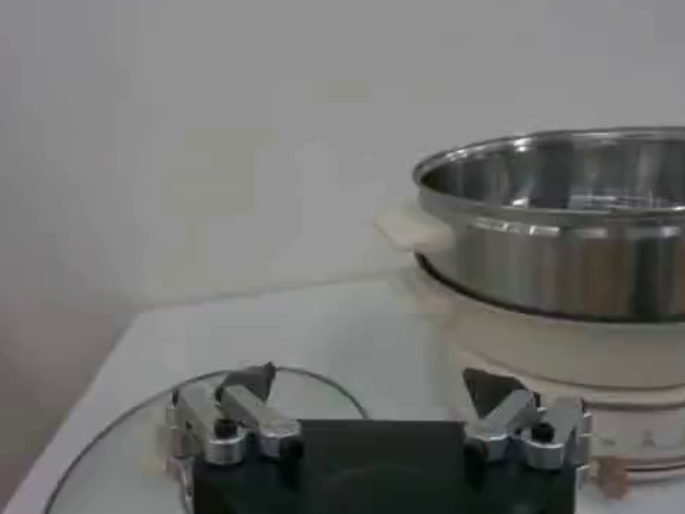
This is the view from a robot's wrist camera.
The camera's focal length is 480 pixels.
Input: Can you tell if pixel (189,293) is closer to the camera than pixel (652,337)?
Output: no
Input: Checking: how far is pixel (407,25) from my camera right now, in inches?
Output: 24.5 in
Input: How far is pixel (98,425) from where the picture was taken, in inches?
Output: 20.4 in
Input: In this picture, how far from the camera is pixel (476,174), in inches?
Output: 19.7 in
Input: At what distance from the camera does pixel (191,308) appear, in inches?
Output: 29.4 in
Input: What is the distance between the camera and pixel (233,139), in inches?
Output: 26.5 in
